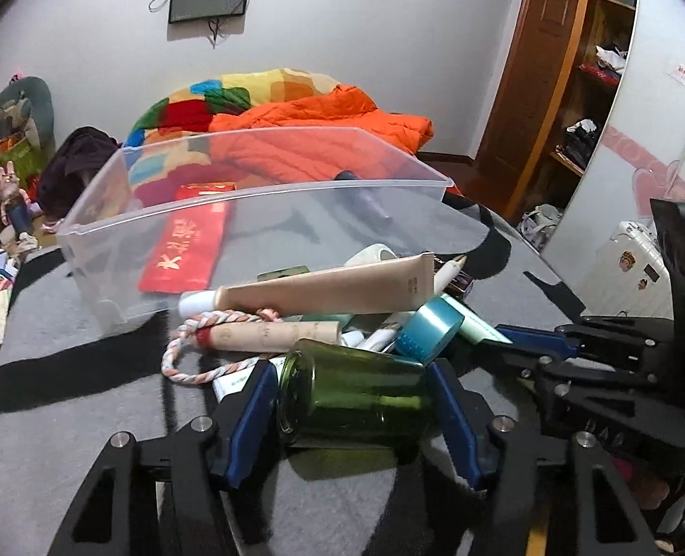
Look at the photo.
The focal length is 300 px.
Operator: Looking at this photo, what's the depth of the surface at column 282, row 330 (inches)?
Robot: 5.6 in.
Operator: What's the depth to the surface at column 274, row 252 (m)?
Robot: 0.182 m.
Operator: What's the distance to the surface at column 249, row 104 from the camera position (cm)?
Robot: 74.5 cm.
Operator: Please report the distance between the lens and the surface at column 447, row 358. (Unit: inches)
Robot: 6.6 in.
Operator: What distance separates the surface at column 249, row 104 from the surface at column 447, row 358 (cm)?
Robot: 87.4 cm.
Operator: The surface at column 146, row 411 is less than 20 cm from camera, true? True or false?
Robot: True.
